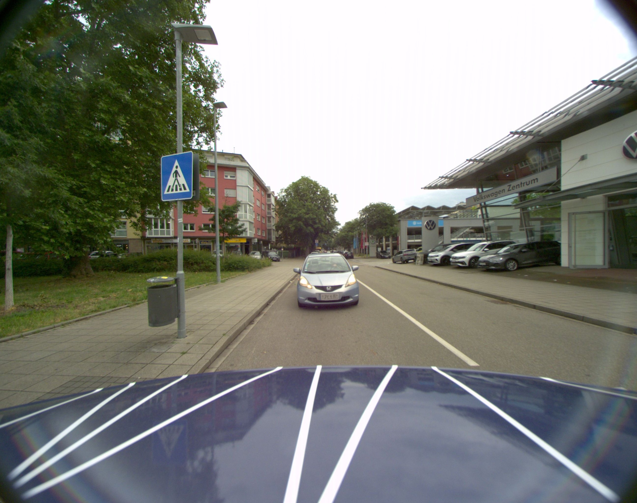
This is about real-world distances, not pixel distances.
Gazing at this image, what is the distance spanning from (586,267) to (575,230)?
1.94 m

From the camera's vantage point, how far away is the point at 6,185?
436cm

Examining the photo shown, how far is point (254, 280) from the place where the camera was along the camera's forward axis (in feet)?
42.3

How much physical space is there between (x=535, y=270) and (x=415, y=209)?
36.8m

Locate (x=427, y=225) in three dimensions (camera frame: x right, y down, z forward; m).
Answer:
(11.18, -2.98, 23.13)

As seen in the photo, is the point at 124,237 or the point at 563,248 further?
the point at 124,237

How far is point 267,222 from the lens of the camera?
51.1 meters

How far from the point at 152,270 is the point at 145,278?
1.99 metres

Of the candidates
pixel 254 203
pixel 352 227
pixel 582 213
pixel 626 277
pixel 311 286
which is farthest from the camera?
pixel 352 227

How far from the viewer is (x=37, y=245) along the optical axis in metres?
7.51

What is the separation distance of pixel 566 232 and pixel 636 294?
517 cm

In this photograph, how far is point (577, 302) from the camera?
631 centimetres

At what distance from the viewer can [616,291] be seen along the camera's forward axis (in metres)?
7.15

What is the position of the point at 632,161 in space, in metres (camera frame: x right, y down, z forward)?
(11.86, -3.49, 8.49)

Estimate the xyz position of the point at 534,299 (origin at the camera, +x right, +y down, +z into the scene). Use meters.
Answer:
(6.55, 1.38, 6.83)

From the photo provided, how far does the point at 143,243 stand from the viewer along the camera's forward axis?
32.4 meters

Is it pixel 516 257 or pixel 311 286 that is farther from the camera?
pixel 516 257

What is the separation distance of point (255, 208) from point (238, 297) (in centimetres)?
3685

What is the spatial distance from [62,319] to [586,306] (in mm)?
12641

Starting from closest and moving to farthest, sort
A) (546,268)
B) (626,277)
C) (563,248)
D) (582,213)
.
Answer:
1. (626,277)
2. (582,213)
3. (563,248)
4. (546,268)

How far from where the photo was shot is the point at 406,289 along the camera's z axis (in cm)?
951

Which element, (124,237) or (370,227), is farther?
(370,227)

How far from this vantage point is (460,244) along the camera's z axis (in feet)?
176
